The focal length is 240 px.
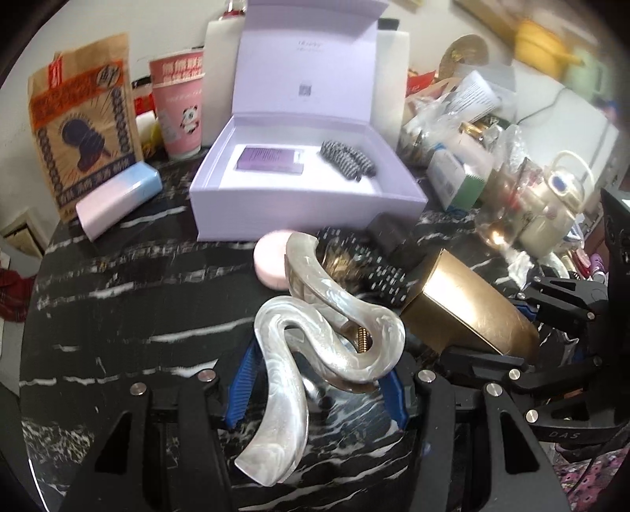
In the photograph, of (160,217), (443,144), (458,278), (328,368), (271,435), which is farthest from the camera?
(443,144)

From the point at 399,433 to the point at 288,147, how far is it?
0.400 meters

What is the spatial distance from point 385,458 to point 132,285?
25.2cm

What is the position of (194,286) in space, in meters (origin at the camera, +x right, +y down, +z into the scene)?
(-0.103, 0.017, 0.189)

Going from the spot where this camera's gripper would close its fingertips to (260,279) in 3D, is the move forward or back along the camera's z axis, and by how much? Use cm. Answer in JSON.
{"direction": "forward", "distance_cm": 6.2}

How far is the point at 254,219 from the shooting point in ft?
0.695

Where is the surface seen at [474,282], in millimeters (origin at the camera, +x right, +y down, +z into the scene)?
(99, 10, 125)

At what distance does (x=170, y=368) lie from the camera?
0.143 m

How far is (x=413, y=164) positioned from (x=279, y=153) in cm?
24.8

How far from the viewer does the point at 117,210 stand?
20.9 centimetres

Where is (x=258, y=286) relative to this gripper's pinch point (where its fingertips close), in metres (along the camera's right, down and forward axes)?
(-0.046, -0.018, 0.068)

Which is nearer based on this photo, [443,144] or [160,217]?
[160,217]

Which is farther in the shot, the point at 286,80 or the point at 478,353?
the point at 286,80

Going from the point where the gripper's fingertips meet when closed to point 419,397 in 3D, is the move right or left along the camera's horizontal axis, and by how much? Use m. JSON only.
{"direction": "right", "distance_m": 0.037}

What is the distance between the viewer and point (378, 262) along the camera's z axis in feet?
0.657

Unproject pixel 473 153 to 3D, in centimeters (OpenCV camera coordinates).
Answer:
(24.1, -17.0, 27.7)

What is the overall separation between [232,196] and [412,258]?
16.8 centimetres

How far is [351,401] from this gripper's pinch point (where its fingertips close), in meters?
0.068

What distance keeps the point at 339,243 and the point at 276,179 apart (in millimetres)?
148

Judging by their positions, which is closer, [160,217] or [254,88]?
[160,217]

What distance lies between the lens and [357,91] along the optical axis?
31.5 centimetres

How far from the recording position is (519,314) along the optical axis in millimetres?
118

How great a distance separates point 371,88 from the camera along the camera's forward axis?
1.027ft

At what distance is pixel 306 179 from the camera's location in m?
0.304

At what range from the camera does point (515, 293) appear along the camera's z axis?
23.7 cm

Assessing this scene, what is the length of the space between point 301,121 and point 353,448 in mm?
414

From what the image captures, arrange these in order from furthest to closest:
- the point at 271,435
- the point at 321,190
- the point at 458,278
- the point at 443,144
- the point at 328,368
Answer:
1. the point at 443,144
2. the point at 321,190
3. the point at 458,278
4. the point at 328,368
5. the point at 271,435
